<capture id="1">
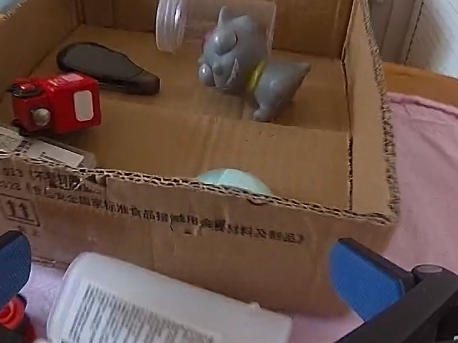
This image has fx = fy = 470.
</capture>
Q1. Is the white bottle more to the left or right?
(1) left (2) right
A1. 1

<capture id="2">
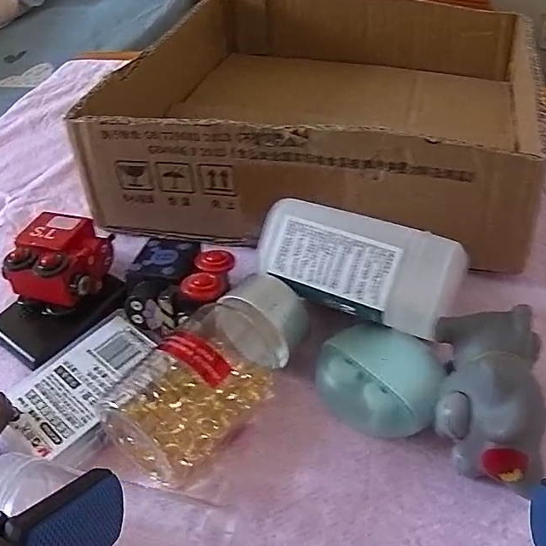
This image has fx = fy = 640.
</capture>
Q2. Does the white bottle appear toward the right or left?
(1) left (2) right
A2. 2

